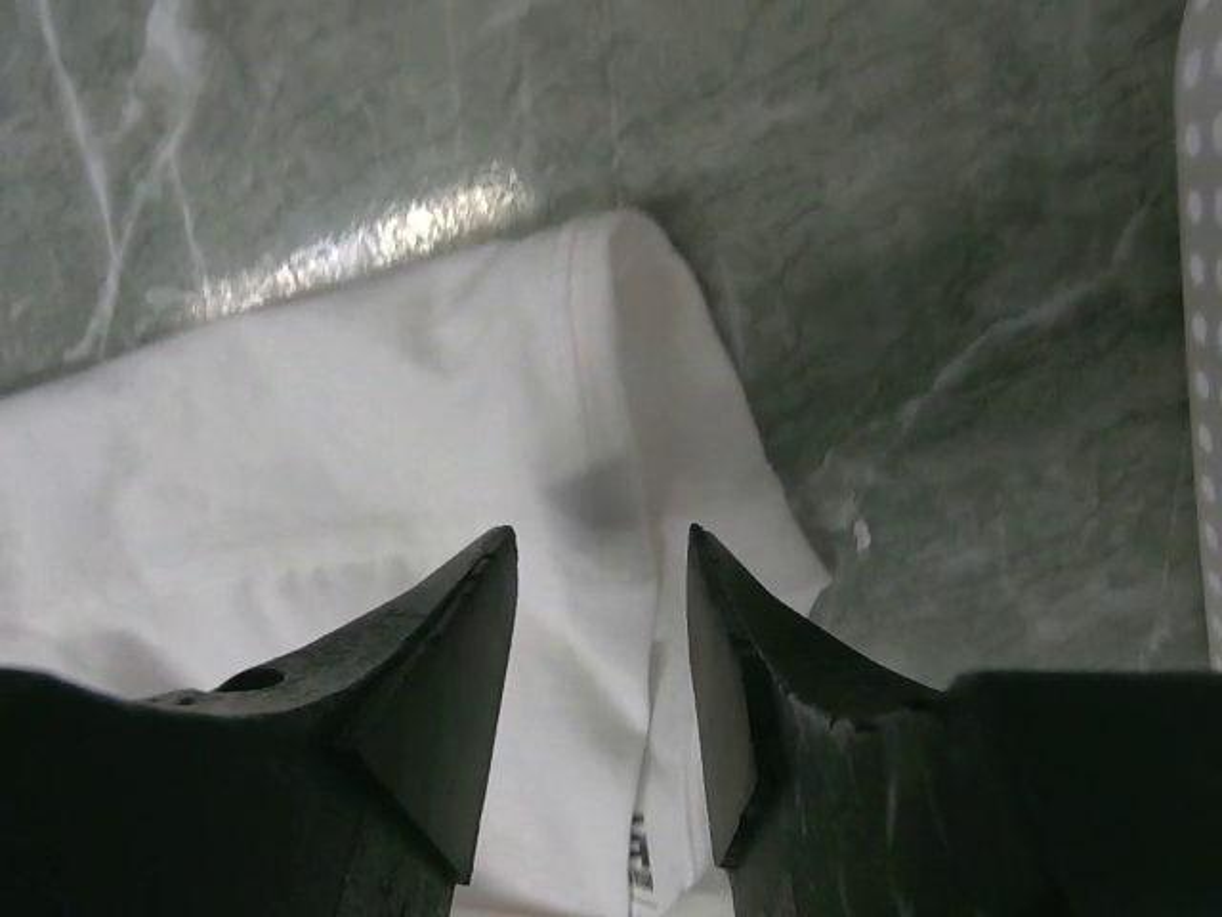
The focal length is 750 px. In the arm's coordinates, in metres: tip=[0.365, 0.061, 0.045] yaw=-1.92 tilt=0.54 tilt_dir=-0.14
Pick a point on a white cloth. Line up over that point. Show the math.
White cloth: at (218, 495)
Spot straight below the gripper: (612, 512)
Error right in the picture: about -0.104 m
Error up in the picture: about -0.007 m (measured parallel to the ground, though from here the point appears above the landing spot)
Picture right, in the arm's axes = (cos(yaw), sin(yaw)) = (cos(-1.92), sin(-1.92)) = (-0.342, -0.940)
Picture up, in the arm's axes = (-sin(yaw), cos(yaw)) = (0.940, -0.342)
Move = error right * picture right + error up * picture up = -0.104 * (-0.342, -0.940) + (-0.007) * (0.940, -0.342) = (0.029, 0.100) m
New position = tip + move = (0.365, 0.061) + (0.029, 0.100) = (0.394, 0.161) m
Length of the move = sqrt(0.029^2 + 0.100^2) = 0.104 m
Lined up before moving (within 0.02 m)? 0.104 >= 0.02, so no
